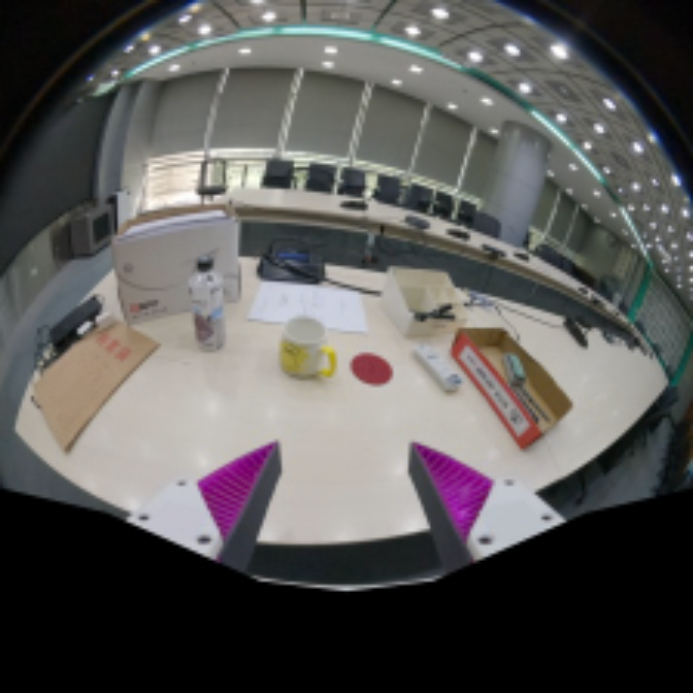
Q1. From this vantage point, how far off is the spot at (146, 382)? I need it in cm.
A1. 40.1 cm

Q2. Depth estimate for the white box at (171, 261), please. I need it in cm.
A2. 48.2 cm

Q3. How far is the pale table at (326, 428) from me, looking through this camera? I need it in cm.
A3. 43.1 cm

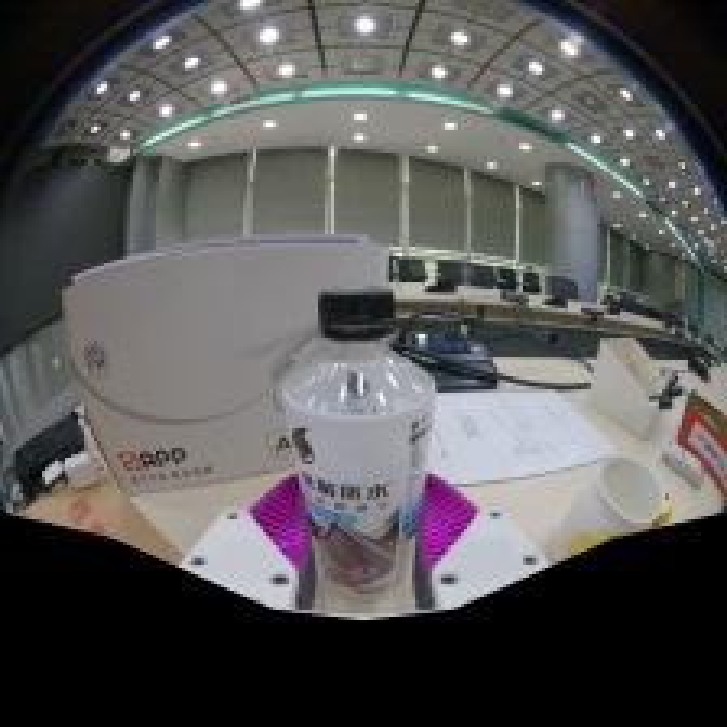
Q4. From this vantage point, how far off is the spot at (251, 248)? I need it in cm.
A4. 18.7 cm

Q5. Depth estimate for the spot at (556, 170), please. I need it in cm.
A5. 289.3 cm

Q6. How far is the spot at (180, 556) from me, looking through this camera? I need it in cm.
A6. 14.5 cm

